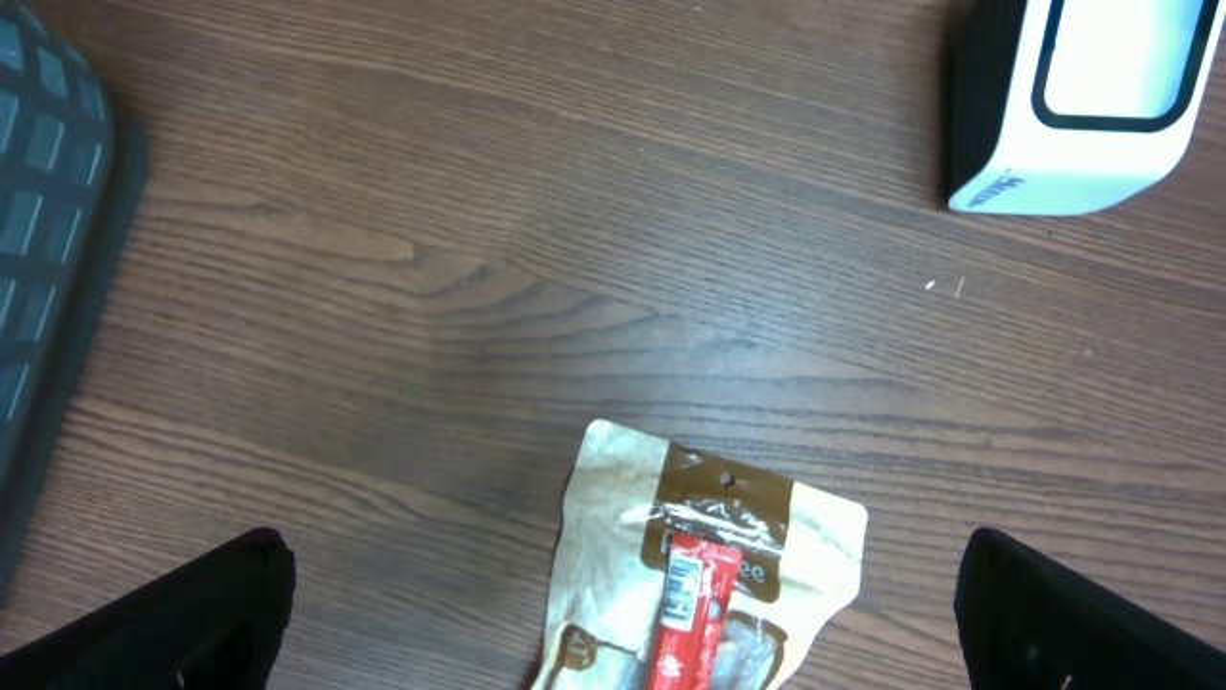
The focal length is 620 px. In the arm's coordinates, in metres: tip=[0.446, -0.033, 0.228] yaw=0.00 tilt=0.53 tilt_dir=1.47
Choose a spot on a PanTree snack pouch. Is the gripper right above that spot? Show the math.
PanTree snack pouch: pixel (654, 489)
Where the gripper would land: (588, 443)
Offset right in the image ≈ 0.035 m
Offset up in the image ≈ -0.024 m
Image right, in the arm's axes = (cos(yaw), sin(yaw)) = (cos(0.00), sin(0.00)) = (1.000, 0.000)
Image up, in the arm's axes = (-sin(yaw), cos(yaw)) = (0.000, 1.000)
Move = offset right * image right + offset up * image up = 0.035 * (1.000, 0.000) + (-0.024) * (0.000, 1.000) = (0.035, -0.024) m
New position = tip + move = (0.446, -0.033) + (0.035, -0.024) = (0.481, -0.057) m
Length of the move = sqrt(0.035^2 + (-0.024)^2) = 0.042 m
Lined up (within 0.02 m)? 0.042 >= 0.02, so no
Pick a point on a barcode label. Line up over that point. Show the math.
Barcode label: pixel (682, 583)
Where the gripper would land: (588, 443)
Offset right in the image ≈ 0.047 m
Offset up in the image ≈ -0.067 m
Image right, in the arm's axes = (cos(yaw), sin(yaw)) = (cos(0.00), sin(0.00)) = (1.000, 0.000)
Image up, in the arm's axes = (-sin(yaw), cos(yaw)) = (0.000, 1.000)
Move = offset right * image right + offset up * image up = 0.047 * (1.000, 0.000) + (-0.067) * (0.000, 1.000) = (0.047, -0.067) m
New position = tip + move = (0.446, -0.033) + (0.047, -0.067) = (0.493, -0.100) m
Length of the move = sqrt(0.047^2 + (-0.067)^2) = 0.082 m
Lined up to begin with (within 0.02 m)? 0.082 >= 0.02, so no
